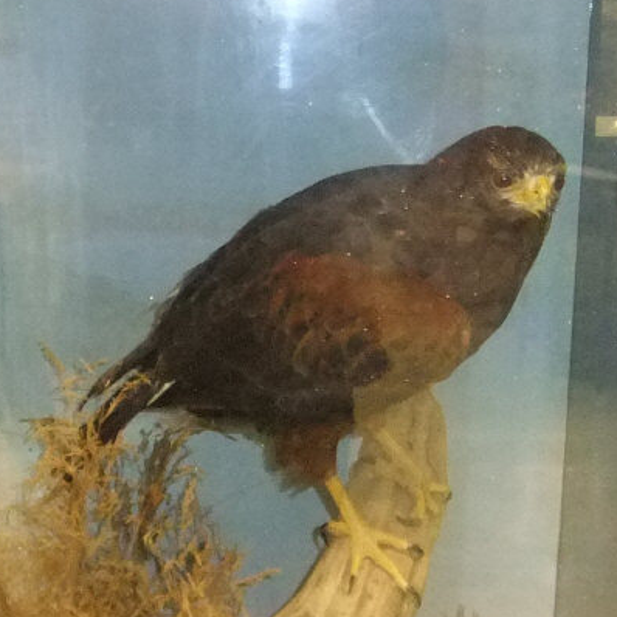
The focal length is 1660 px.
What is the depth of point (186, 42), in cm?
124.3
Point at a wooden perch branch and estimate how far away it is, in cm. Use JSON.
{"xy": [329, 605], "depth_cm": 128.8}
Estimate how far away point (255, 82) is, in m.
1.23
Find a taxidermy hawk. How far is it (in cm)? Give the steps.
Location: (346, 307)
Opposite edges: (104, 442), (560, 158)
Size in the image = √((560 - 104)² + (442 - 158)²) = 537 px
True size ≈ 38.9 cm
Distance = focal length · true size / size in the image = 1660 · 38.9 / 537 = 120.2 cm
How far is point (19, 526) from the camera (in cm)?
130.1
